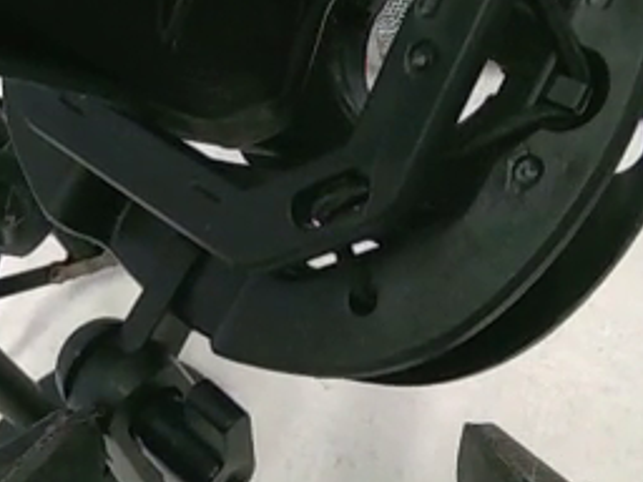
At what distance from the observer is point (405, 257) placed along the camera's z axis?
0.119 meters

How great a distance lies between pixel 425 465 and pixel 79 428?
0.254 metres

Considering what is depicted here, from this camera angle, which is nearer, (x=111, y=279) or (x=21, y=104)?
(x=21, y=104)

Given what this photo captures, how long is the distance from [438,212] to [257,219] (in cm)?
2.2

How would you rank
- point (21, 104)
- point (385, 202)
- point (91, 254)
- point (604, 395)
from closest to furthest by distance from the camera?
point (385, 202)
point (21, 104)
point (604, 395)
point (91, 254)

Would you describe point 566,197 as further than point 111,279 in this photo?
No

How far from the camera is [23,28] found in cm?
10.7

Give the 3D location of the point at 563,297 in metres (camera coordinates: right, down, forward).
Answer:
(0.030, 0.007, 0.122)

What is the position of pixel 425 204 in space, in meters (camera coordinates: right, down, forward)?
(0.012, -0.004, 0.117)

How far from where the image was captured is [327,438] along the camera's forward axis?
39.1 cm

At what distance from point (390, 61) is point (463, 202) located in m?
0.019

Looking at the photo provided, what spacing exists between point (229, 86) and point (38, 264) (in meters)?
0.367

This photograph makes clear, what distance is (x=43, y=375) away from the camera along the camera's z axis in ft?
1.443

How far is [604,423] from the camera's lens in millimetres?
368

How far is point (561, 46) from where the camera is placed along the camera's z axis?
4.42 inches

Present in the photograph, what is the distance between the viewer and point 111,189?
0.489 ft

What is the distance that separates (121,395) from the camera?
0.147m

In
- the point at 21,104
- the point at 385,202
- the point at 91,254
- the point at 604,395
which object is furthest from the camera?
the point at 91,254

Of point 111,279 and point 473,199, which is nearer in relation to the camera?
point 473,199

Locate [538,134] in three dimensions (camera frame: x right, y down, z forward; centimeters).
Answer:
(2.5, -1.2, 11.4)

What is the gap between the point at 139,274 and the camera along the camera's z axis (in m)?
0.146

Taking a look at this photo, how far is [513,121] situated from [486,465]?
0.044 meters

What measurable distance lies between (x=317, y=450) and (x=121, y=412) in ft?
0.818
